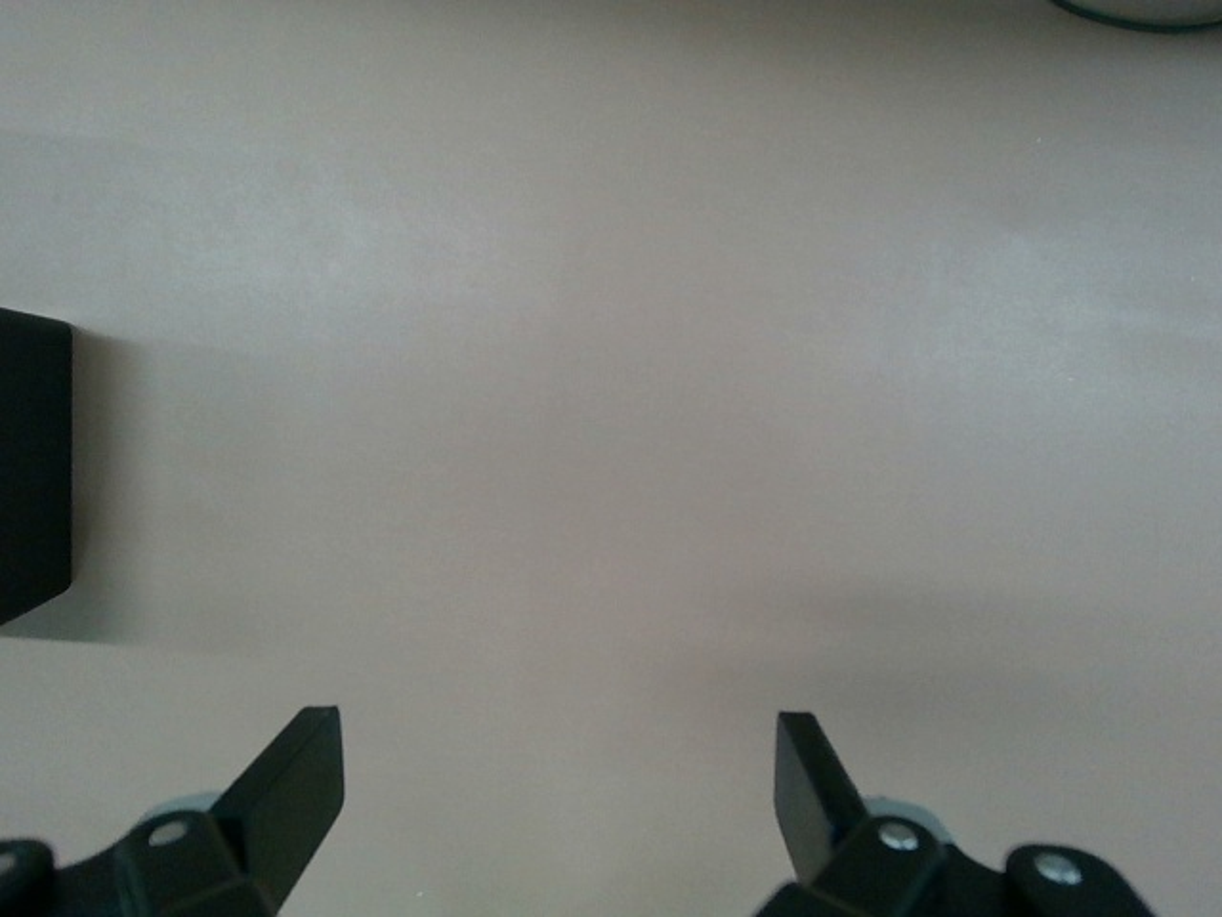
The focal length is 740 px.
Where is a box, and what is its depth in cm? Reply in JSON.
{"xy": [31, 470], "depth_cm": 54.1}
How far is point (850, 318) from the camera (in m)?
0.59
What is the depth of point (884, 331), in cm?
59.6
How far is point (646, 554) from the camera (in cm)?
61.2
